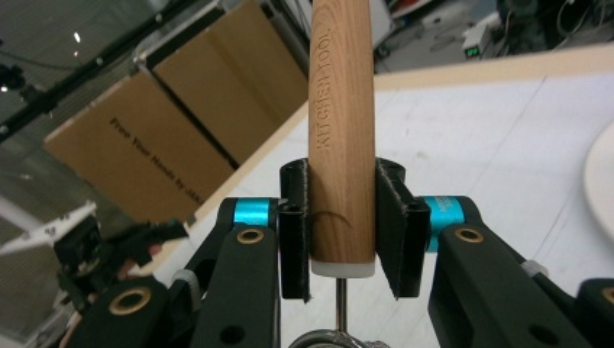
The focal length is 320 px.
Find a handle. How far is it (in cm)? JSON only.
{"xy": [342, 119], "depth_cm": 10.1}
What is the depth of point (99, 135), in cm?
167.1
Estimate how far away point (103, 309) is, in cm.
4.9
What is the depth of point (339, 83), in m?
0.10
